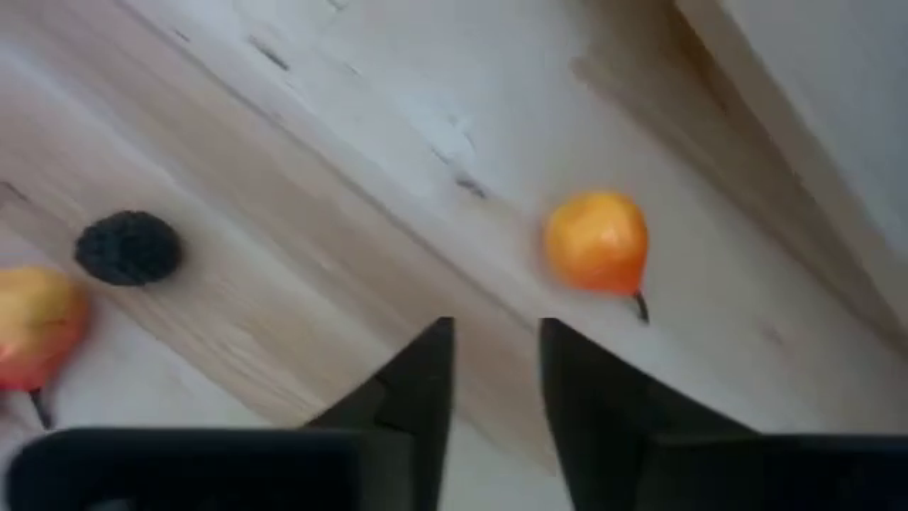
distance left right from fingers to the small orange fruit? Report lengths in inches. Format: JSON Use signs: + is right.
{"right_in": 1.2}
In the photo, does the dark berry appear to the left of the hand? Format: JSON
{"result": true}
Estimate how far from the lens the dark berry is. Report lengths in inches. Format: JSON
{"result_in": 5.1}
